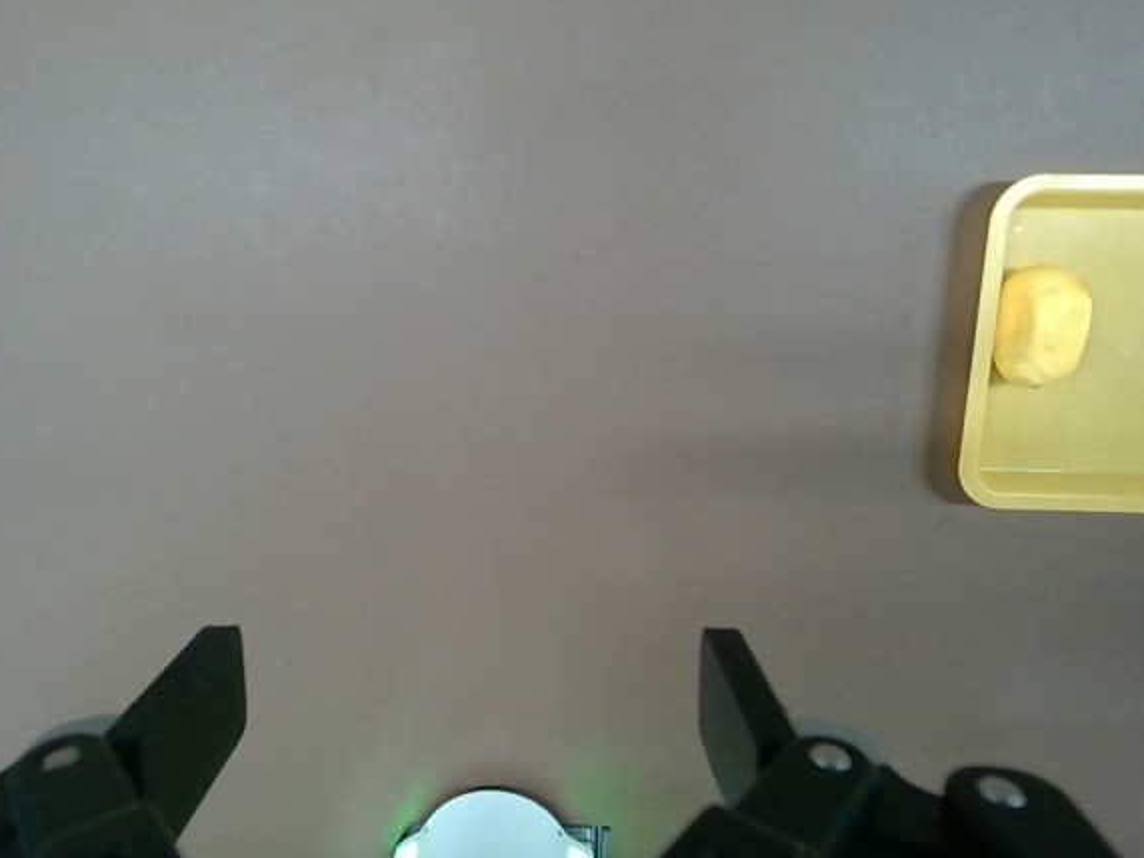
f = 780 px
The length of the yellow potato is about 9.2 centimetres.
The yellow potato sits 59.3 centimetres from the camera.
